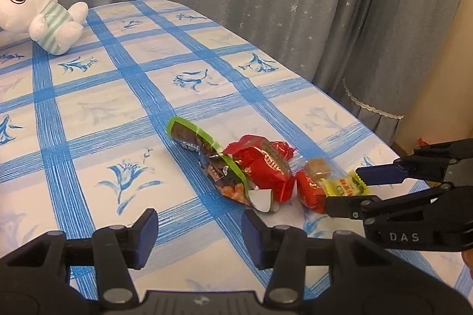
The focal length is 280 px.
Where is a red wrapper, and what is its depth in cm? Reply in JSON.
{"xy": [262, 160], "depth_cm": 22.0}
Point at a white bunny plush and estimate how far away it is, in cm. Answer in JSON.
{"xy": [22, 5], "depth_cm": 29.2}
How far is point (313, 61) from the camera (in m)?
1.078
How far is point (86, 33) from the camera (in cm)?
44.8
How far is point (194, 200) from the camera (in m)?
0.228
